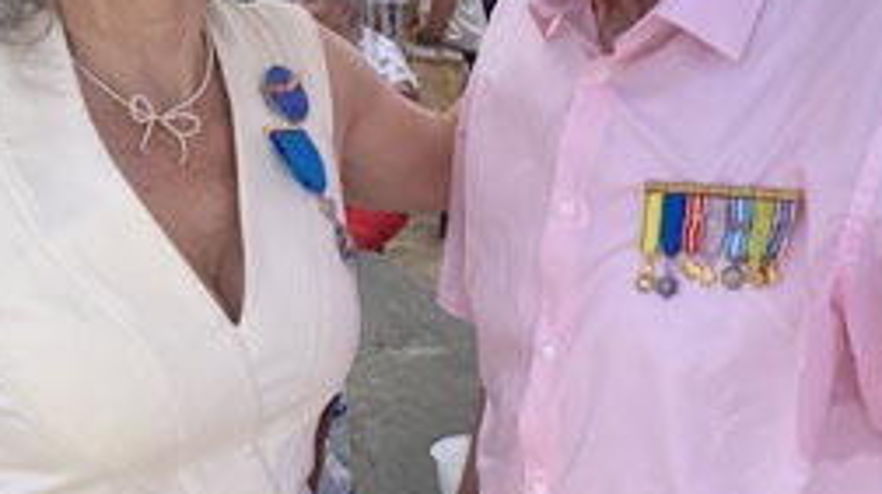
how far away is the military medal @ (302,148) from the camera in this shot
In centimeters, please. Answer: 113.1
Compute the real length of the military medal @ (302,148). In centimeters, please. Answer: 14.7
